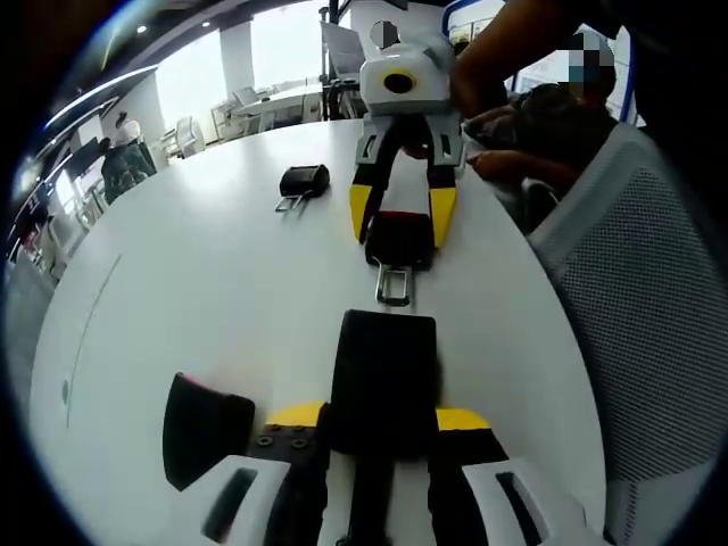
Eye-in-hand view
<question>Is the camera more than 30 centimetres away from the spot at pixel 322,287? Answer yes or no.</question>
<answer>No</answer>
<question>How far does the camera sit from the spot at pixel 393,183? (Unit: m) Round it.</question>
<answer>0.26 metres</answer>
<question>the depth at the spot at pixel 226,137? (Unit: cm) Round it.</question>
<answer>303 centimetres</answer>
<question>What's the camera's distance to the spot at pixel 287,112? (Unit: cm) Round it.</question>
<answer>181 centimetres</answer>
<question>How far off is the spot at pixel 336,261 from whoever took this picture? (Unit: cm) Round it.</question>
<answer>19 centimetres</answer>
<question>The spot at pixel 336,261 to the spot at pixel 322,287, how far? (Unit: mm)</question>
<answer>27 millimetres</answer>
